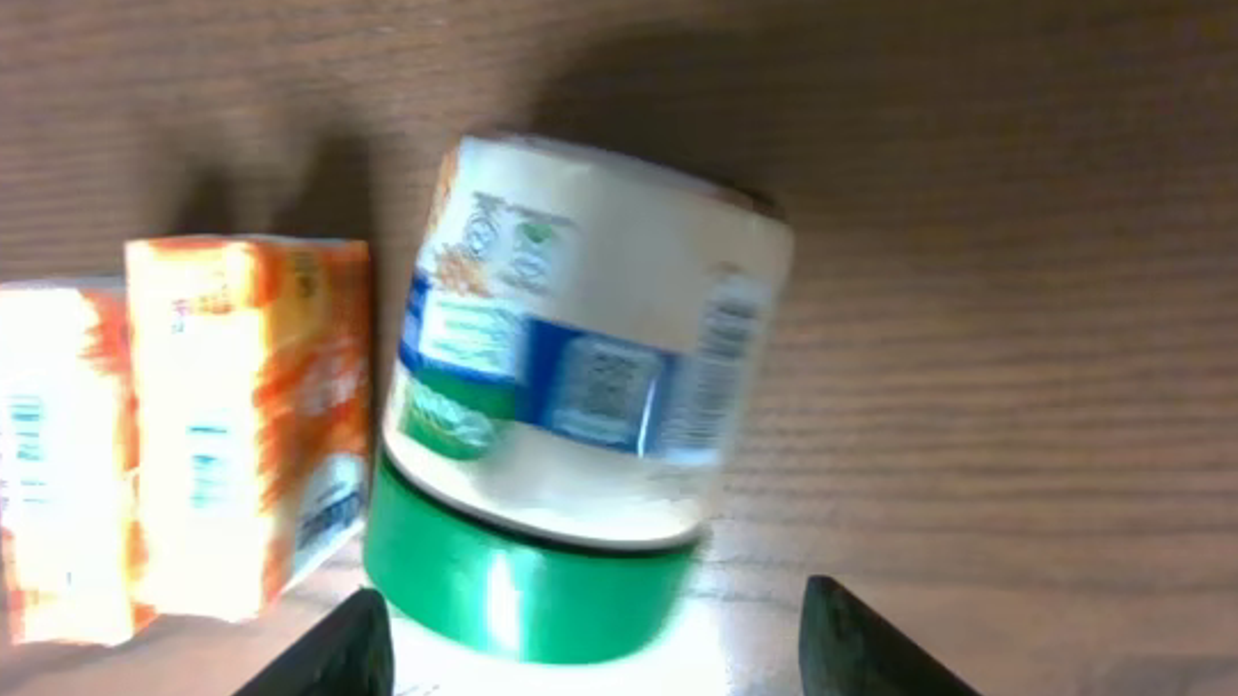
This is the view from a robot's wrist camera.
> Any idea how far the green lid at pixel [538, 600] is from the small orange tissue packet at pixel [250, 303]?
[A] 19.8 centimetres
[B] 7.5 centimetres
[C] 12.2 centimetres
[B] 7.5 centimetres
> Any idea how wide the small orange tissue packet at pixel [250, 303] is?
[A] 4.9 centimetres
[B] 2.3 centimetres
[A] 4.9 centimetres
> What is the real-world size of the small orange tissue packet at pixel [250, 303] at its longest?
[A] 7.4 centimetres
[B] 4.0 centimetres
[A] 7.4 centimetres
